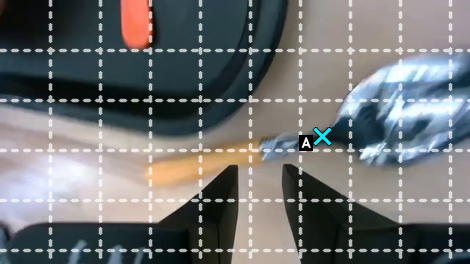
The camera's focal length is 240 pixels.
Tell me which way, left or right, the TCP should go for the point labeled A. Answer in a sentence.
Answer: Compared with the jaws, the point labeled A is off to the right.
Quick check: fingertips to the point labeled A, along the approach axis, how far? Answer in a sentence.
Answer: For the fingertips to be even with the point labeled A, the arm must advance 8 millimetres.
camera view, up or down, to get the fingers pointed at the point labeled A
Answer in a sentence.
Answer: In my own camera frame, to point at the point labeled A I have to go up.
